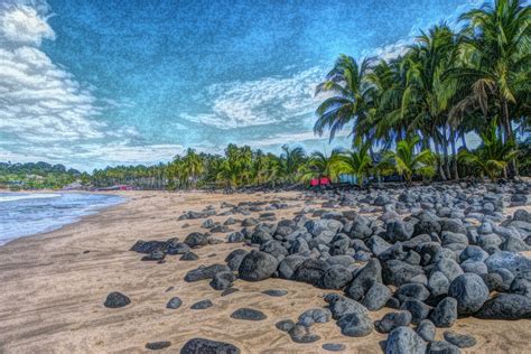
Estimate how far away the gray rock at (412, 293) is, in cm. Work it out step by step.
Edges: (395, 292), (429, 293)
Actual span ~ 31.0 cm
Apparent span = sqrt((429 - 395)**2 + (293 - 292)**2) = 34 px
Focal length ~ 320 px
Depth = focal length * actual span / apparent span = 320 * 31.0 / 34 = 291.8 cm
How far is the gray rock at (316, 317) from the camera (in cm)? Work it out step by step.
Edges: (297, 321), (331, 313)
Actual span ~ 30.3 cm
Apparent span = sqrt((331 - 297)**2 + (321 - 313)**2) = 35 px
Depth = focal length * actual span / apparent span = 320 * 30.3 / 35 = 277.0 cm
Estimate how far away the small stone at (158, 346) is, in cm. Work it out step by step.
Edges: (145, 346), (171, 344)
Actual span ~ 21.4 cm
Apparent span = sqrt((171 - 145)**2 + (346 - 344)**2) = 26 px
Depth = focal length * actual span / apparent span = 320 * 21.4 / 26 = 263.4 cm
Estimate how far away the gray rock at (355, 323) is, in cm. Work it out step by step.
Edges: (337, 323), (372, 323)
Actual span ~ 28.5 cm
Apparent span = 372 - 337 = 35 px
Depth = focal length * actual span / apparent span = 320 * 28.5 / 35 = 260.6 cm
